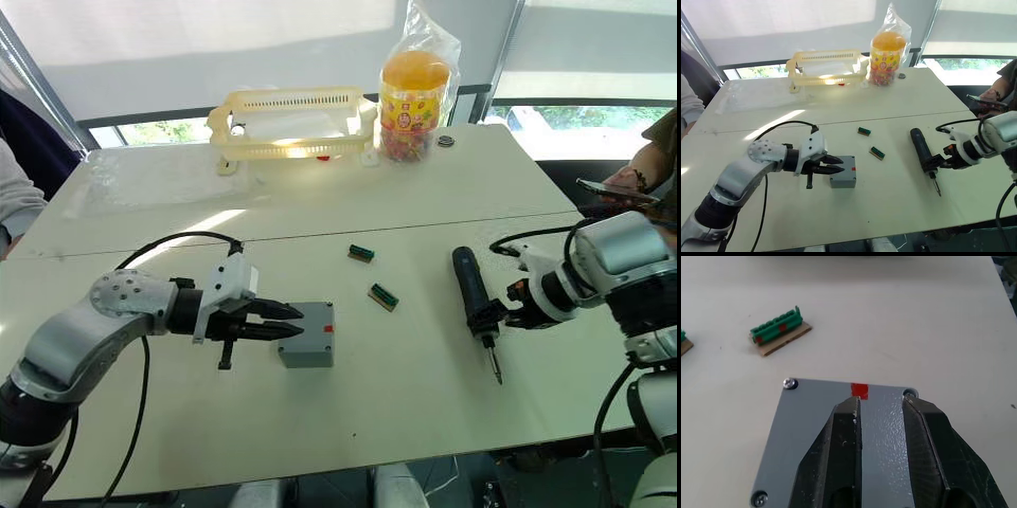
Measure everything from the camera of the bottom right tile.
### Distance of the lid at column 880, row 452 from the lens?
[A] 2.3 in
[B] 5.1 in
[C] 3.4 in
B

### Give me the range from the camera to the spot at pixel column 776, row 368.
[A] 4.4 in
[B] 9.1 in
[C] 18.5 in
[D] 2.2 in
B

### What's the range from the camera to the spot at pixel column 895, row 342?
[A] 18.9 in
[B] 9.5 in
B

